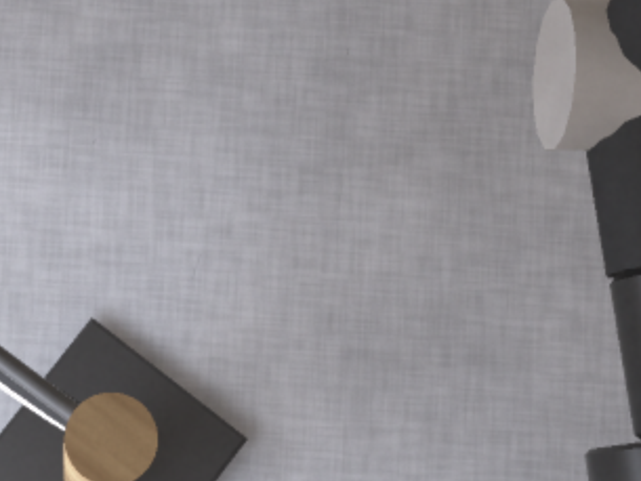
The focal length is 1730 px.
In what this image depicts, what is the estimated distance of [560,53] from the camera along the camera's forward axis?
24.85 inches

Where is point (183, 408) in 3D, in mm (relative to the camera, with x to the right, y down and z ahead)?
(-56, 70, 714)

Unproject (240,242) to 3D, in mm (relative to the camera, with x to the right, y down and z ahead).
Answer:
(-34, 1, 744)

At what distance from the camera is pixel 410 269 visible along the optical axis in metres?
0.753

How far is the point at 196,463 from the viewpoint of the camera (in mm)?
711

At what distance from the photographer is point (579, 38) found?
614 mm

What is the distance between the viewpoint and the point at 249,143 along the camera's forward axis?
75.2cm

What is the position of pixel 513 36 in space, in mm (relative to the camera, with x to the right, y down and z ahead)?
(84, -89, 778)

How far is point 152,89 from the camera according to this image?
0.750 metres

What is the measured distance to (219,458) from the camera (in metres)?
0.713

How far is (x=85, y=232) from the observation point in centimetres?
73.5

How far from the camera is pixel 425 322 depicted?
2.462 ft
